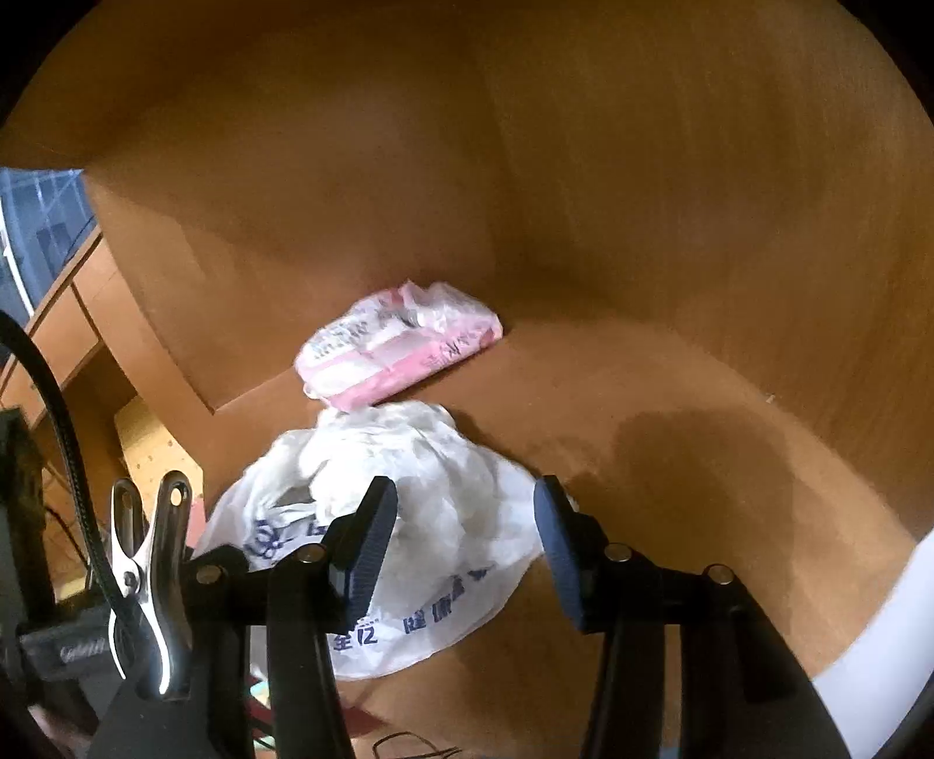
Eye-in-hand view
Any packet in view? Answer: Yes.
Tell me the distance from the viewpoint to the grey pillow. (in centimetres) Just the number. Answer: No grey pillow in view.
